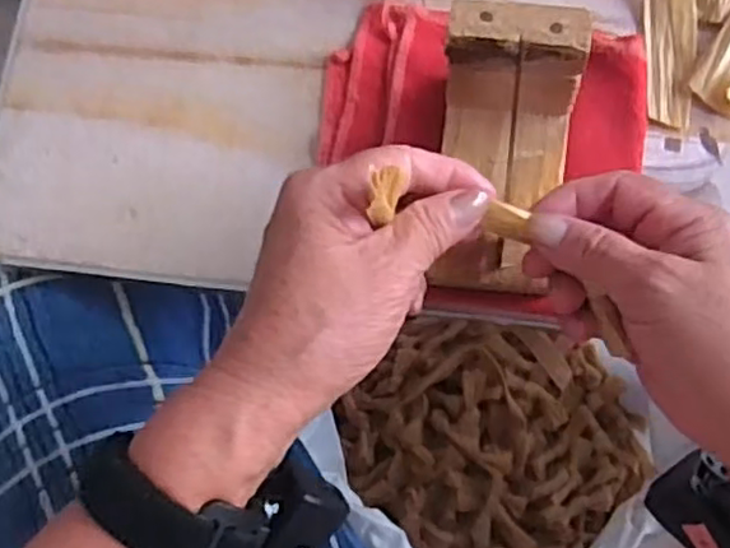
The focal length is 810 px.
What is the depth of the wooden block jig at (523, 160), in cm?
36.1
